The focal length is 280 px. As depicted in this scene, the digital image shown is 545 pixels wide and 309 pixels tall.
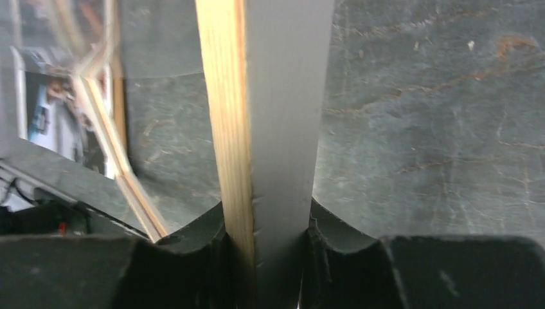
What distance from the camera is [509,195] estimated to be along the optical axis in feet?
0.617

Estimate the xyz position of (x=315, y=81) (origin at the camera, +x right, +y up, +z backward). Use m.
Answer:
(0.010, 0.017, -0.066)

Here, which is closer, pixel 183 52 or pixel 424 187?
pixel 424 187

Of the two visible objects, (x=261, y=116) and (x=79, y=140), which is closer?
(x=261, y=116)

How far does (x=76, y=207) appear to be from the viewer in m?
0.492

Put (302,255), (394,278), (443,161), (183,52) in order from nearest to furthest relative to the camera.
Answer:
(394,278), (302,255), (443,161), (183,52)

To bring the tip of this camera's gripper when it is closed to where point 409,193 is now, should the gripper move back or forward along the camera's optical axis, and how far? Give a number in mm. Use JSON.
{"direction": "forward", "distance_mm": 70}

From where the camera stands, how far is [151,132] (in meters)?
0.364

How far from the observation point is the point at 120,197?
0.424 m

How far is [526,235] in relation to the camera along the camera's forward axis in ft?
0.613

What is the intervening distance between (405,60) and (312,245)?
19.0 cm

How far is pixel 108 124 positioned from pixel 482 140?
424mm

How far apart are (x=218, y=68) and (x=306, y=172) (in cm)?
3.5

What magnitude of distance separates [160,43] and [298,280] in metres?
0.328

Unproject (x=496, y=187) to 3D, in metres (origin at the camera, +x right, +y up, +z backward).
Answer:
(0.156, -0.022, -0.191)

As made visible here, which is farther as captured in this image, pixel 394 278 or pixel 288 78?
pixel 288 78

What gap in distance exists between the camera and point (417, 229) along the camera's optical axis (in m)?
0.221

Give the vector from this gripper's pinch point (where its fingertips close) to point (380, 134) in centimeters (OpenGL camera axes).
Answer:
(9.0, 3.4, -7.4)

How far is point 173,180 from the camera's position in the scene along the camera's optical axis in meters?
0.356

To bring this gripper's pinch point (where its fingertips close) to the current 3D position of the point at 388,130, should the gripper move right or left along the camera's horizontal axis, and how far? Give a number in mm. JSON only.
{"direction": "right", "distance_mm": 95}

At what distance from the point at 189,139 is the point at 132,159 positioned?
0.391 ft

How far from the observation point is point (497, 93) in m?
0.183

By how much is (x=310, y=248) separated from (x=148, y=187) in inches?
14.30

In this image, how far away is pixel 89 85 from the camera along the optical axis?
0.400 m

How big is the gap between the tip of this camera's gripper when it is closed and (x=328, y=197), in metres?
0.120

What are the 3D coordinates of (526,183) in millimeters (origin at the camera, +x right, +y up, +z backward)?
(169, -18, -182)

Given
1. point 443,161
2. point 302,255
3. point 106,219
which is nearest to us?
point 302,255
